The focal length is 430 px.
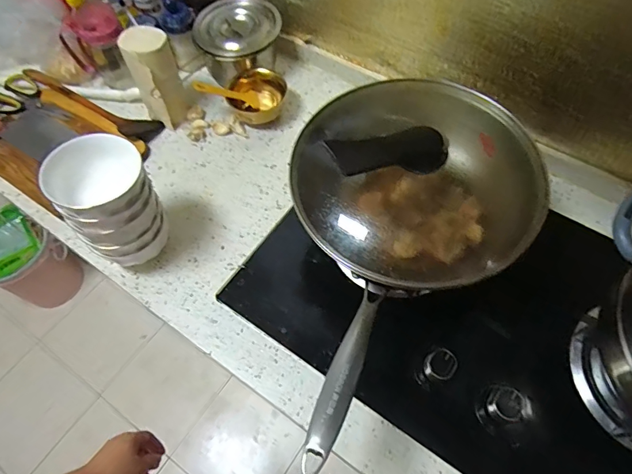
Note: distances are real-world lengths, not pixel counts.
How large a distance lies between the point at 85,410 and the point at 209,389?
0.39m

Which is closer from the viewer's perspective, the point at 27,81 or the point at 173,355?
the point at 27,81

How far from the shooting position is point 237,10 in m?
0.84

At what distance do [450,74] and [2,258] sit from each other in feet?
4.40

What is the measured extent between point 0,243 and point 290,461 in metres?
1.08

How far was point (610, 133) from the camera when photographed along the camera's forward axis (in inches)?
26.34

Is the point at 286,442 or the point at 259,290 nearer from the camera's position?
the point at 259,290

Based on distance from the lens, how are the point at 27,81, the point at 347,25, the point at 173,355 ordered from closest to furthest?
the point at 347,25, the point at 27,81, the point at 173,355

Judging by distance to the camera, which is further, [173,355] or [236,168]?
[173,355]

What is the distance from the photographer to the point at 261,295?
2.160ft

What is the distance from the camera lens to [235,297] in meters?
0.66

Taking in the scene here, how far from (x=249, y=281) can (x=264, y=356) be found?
116 millimetres

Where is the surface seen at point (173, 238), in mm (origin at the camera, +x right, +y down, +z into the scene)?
(-240, 2, 730)

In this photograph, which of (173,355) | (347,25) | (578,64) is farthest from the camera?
(173,355)

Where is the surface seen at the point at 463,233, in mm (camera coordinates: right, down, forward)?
(194, -4, 570)

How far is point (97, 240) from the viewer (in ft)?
1.97

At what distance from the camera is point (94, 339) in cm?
146.8

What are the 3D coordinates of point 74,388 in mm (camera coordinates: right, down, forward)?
(-773, 483, 1401)

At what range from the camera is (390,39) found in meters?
0.78

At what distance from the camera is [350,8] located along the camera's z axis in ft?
2.56

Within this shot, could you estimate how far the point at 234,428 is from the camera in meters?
1.34

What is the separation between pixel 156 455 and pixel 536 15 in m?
0.81

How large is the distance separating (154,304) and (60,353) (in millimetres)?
1029
